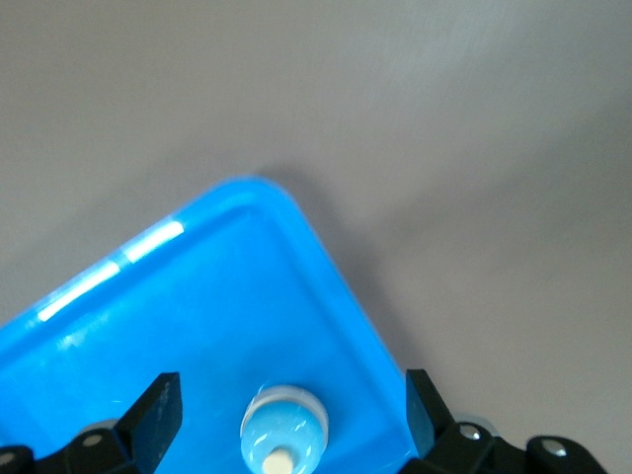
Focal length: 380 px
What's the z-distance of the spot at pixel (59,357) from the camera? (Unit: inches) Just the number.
11.4
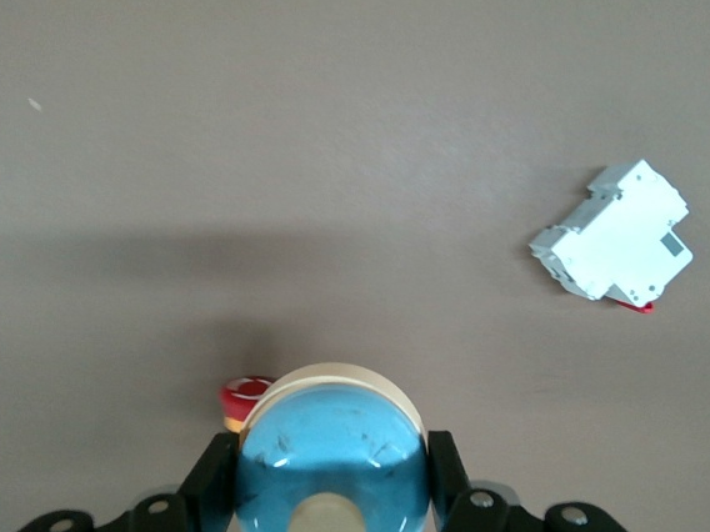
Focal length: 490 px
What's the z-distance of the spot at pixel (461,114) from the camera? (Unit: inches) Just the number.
11.8
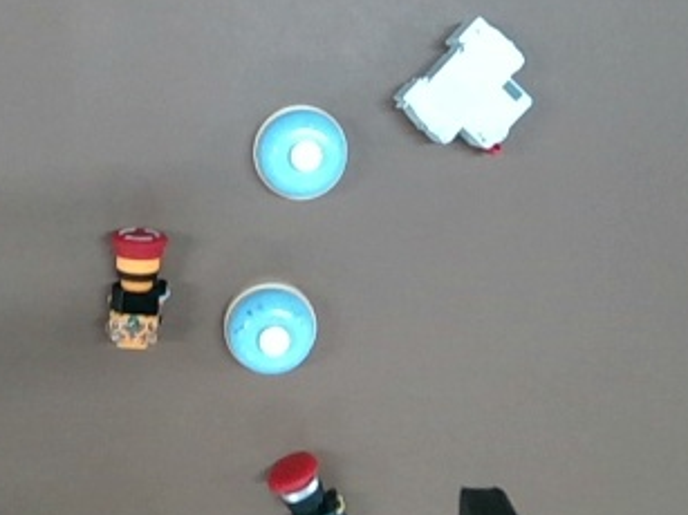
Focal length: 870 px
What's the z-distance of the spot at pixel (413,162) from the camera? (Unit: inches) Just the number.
24.1
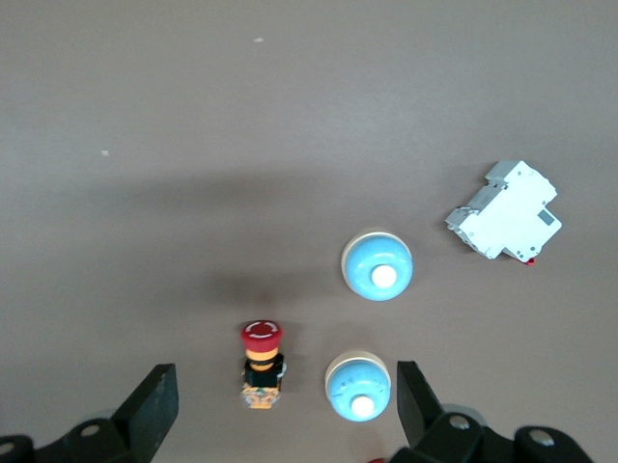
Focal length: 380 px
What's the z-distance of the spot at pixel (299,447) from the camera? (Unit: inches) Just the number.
15.4
